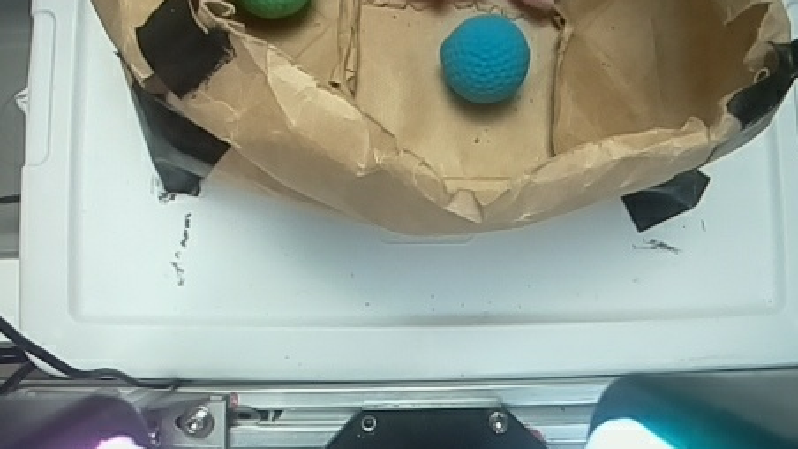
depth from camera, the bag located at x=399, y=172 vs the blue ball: closer
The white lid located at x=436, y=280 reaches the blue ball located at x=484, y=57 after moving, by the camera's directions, 20 millimetres to the right, 105 millimetres up and 20 millimetres back.
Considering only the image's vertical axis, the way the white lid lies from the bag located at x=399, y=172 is down.
